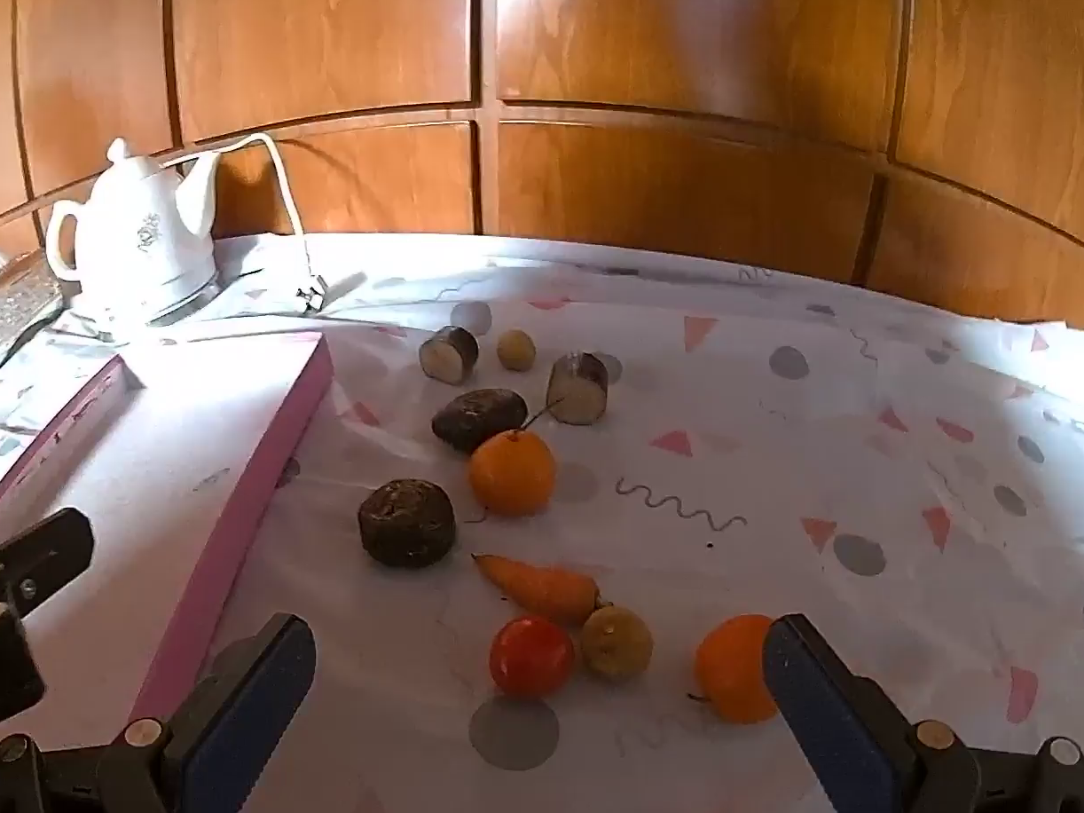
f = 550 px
Looking from the white kettle in the image, is the orange at (x=728, y=654) up or down?
Down
quick one: does the white kettle move right or left to get to the orange at (x=728, y=654)?
Right
The red tomato at (x=531, y=654) is fixed in place; which horizontal direction should the orange at (x=728, y=654) be shifted to reach it?
Left
To reach the white kettle, does the carrot need to go left or right, judging by the image?
Left
Against the orange at (x=728, y=654), is the white kettle farther from or nearer to the camera? Reply farther or closer.
Farther
To drag the white kettle across to the red tomato at (x=531, y=654), does it go up or down in the image?
Down
Looking at this image, is the red tomato at (x=531, y=654) too wide for a gripper whose fingers open to 1 cm? Return a boolean.
True
depth relative to the camera, the red tomato at (x=531, y=654) vs the white kettle: farther or closer?
Closer
